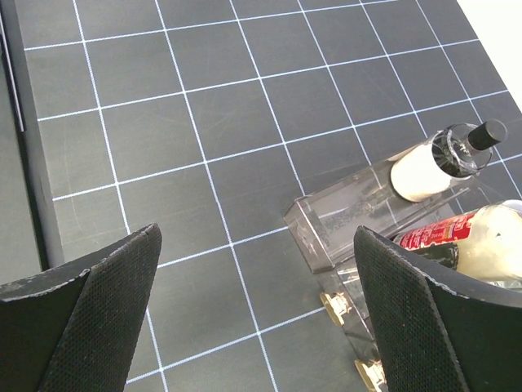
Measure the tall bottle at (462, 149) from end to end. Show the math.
Actual size ≈ 14.3 cm
Edges: (393, 186), (505, 127)
Size in pixels = sqrt((505 - 393)^2 + (186 - 127)^2) = 127 px
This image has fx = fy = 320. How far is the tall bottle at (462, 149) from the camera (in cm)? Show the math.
Depth = focal length * actual size / size in pixels = 320 * 14.3 / 127 = 36.0 cm
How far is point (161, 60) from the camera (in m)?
0.44
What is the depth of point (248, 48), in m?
0.47
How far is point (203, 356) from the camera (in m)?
0.34
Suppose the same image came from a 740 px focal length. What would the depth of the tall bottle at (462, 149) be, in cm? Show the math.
Depth = focal length * actual size / size in pixels = 740 * 14.3 / 127 = 83.3 cm
